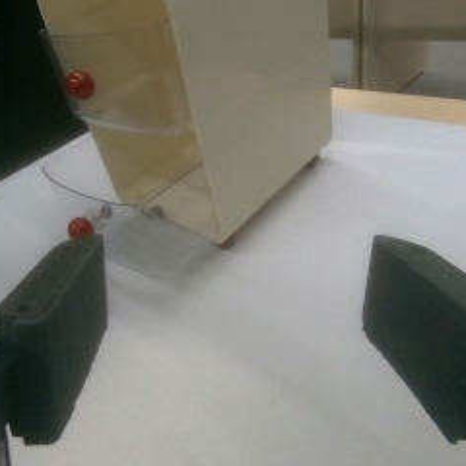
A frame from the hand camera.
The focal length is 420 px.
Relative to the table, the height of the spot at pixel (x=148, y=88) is five inches.
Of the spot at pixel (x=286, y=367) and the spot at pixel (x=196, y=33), the spot at pixel (x=286, y=367) is lower.
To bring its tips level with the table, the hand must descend five inches.
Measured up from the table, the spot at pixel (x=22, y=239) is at zero inches.
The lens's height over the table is eight inches.
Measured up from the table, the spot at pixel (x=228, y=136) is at three inches.
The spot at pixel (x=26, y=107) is two inches above the table.
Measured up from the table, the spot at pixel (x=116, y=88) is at five inches.
